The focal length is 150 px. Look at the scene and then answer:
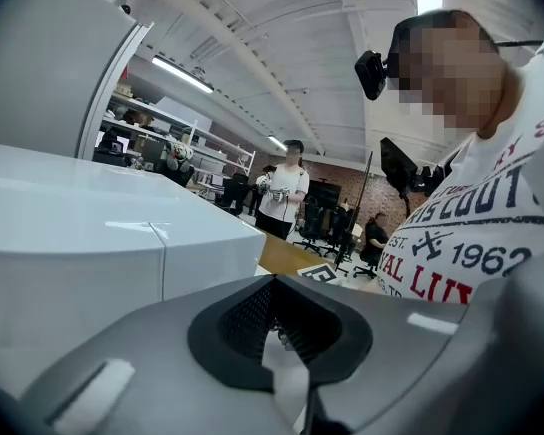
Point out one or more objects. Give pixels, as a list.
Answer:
- microwave (81, 220)

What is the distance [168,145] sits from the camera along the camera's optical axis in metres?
1.43

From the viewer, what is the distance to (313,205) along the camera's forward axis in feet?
10.76

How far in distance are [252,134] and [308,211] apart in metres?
3.07

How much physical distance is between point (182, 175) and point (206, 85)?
180.2 cm

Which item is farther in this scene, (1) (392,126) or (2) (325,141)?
(2) (325,141)

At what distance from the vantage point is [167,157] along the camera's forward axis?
1442 mm

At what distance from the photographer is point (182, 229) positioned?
0.09 meters

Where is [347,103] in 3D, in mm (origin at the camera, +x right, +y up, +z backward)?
(1378, 2030, -2113)

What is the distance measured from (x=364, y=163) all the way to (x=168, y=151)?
16.562ft

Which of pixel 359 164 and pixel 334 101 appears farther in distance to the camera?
pixel 359 164

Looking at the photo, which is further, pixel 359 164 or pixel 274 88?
pixel 359 164

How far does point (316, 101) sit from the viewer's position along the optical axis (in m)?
2.36

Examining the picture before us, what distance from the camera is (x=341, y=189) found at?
14.605 ft

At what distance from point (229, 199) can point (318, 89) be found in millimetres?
2661

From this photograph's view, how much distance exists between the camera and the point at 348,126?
2862mm

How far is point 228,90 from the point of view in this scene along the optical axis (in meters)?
2.63

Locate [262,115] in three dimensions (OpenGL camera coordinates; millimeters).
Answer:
(-257, 2772, -3566)
